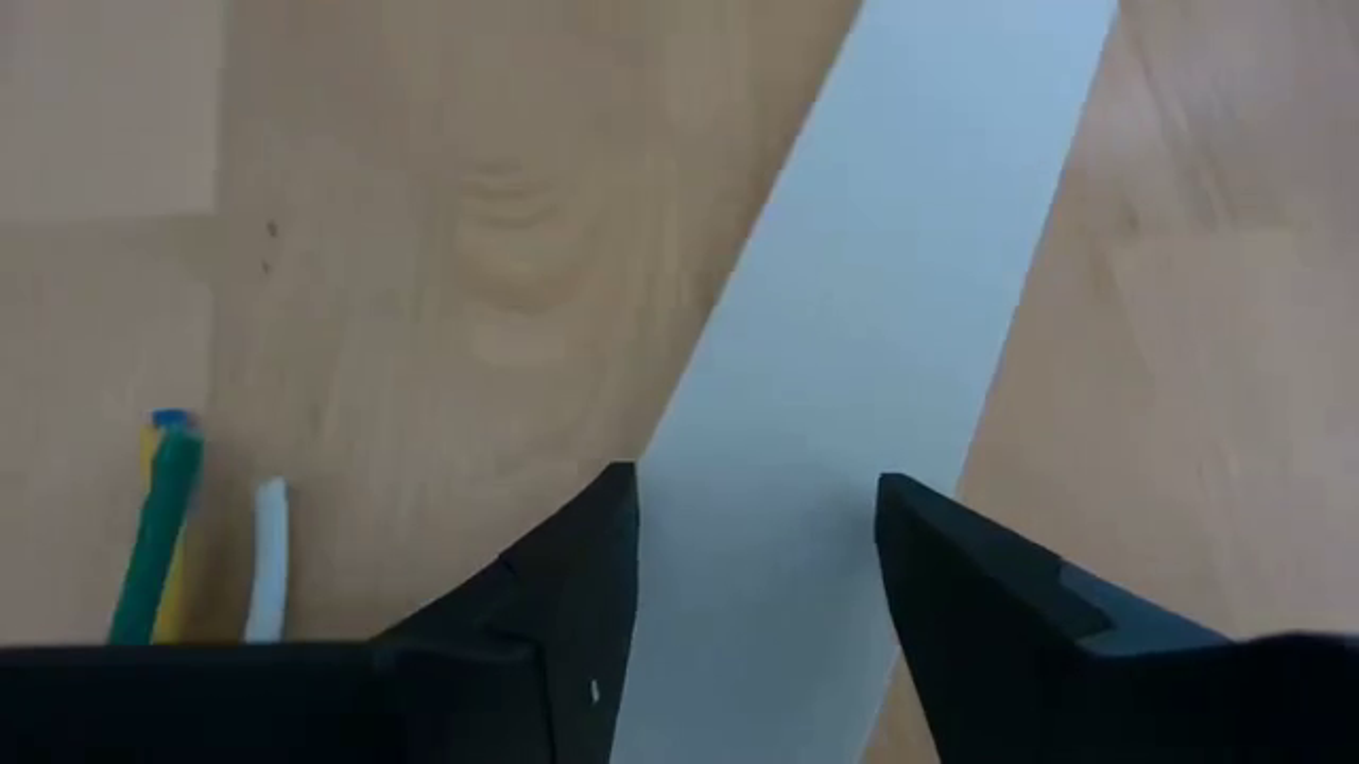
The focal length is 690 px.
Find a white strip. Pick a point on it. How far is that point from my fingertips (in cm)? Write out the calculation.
Where the fingertips would meet: pixel (753, 502), depth ≈ 10.9 cm
White strip: pixel (841, 368), depth ≈ 12.0 cm
Ahead = object depth - fingertip depth = 12.0 - 10.9 = 1.1 cm
Right of the fingertips ≈ 1.6 cm
Down from the fingertips ≈ -2.1 cm
Distance = √(ahead² + right² + down²) = √(1.1² + 1.6² + (-2.1)²) = 2.9 cm
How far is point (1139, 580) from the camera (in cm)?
11.7
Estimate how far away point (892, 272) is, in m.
0.12
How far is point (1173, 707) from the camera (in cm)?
4.7
